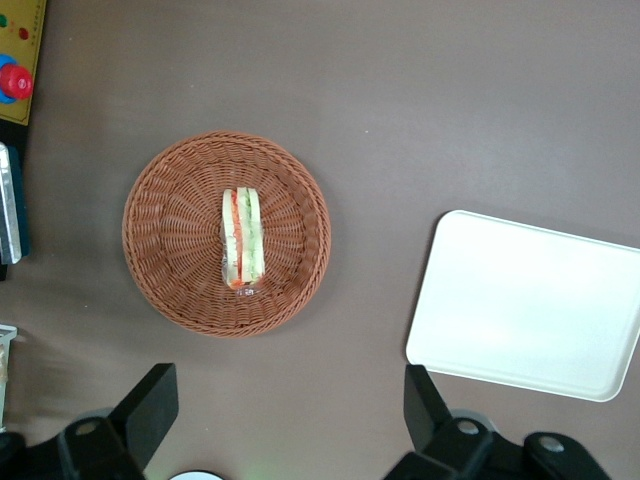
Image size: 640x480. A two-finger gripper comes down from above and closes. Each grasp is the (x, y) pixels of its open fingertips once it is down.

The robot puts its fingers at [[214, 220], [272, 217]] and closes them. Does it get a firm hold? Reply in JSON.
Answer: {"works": true}

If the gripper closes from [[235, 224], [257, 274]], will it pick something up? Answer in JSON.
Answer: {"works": false, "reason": "too_narrow"}

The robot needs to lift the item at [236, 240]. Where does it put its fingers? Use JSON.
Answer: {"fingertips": [[220, 238], [270, 232]]}

